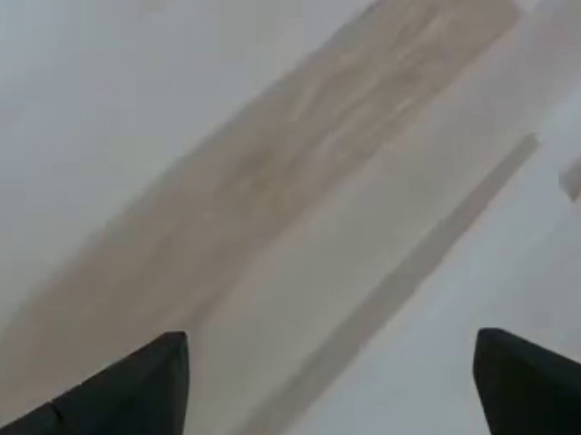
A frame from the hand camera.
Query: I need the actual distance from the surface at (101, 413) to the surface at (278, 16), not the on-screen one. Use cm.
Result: 17.6 cm
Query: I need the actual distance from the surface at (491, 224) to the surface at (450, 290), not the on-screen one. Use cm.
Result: 3.7 cm
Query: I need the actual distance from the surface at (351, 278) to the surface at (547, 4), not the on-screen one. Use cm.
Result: 15.8 cm
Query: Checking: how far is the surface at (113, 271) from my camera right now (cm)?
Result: 19.2 cm
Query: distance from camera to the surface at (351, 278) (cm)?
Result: 22.9 cm
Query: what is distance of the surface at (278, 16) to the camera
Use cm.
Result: 21.4 cm
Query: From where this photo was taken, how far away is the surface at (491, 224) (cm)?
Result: 25.7 cm
